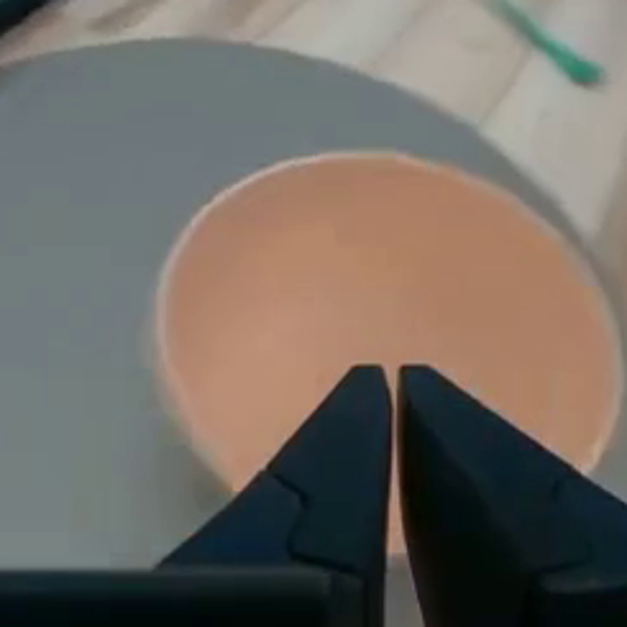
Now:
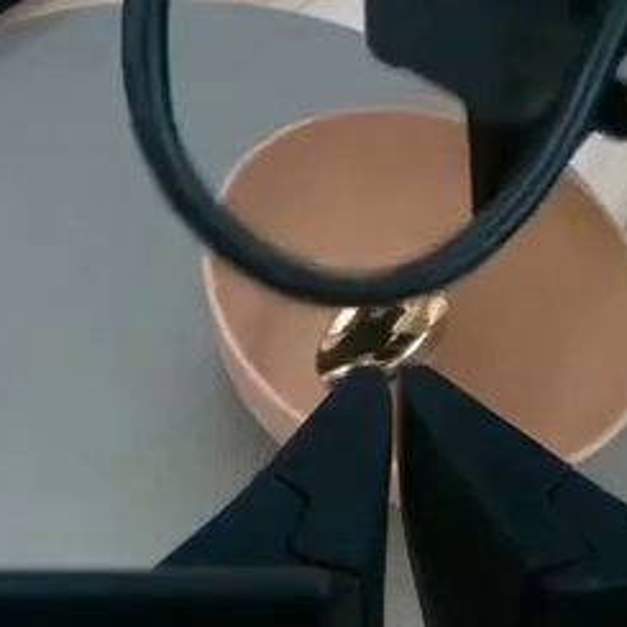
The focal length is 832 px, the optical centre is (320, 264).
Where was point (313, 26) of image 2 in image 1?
[273, 58]
